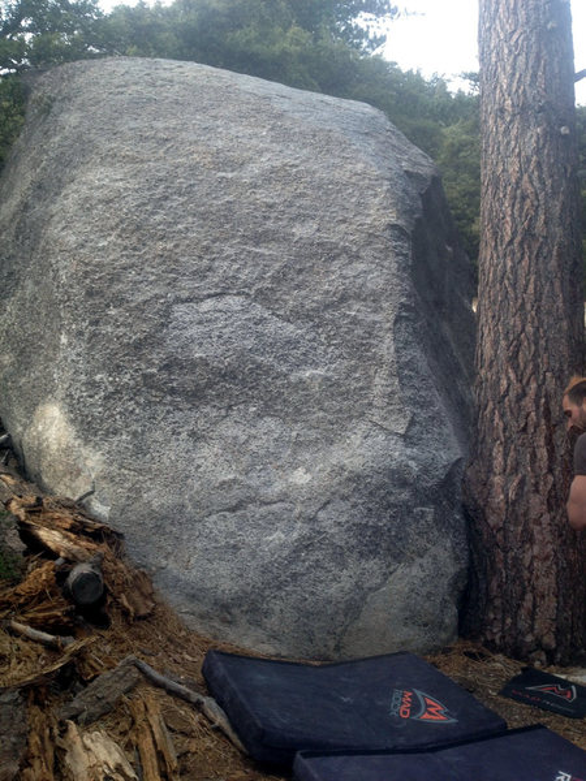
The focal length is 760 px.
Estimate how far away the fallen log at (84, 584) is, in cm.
316.8
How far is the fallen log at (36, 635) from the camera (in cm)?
293.2
